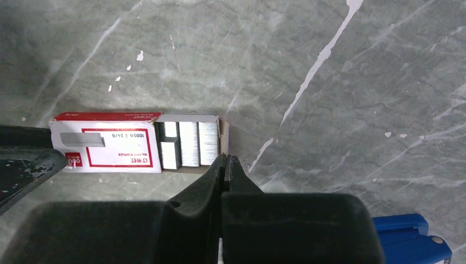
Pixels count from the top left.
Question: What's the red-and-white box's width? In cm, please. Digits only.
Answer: 3.9

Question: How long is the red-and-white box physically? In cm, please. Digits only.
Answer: 6.7

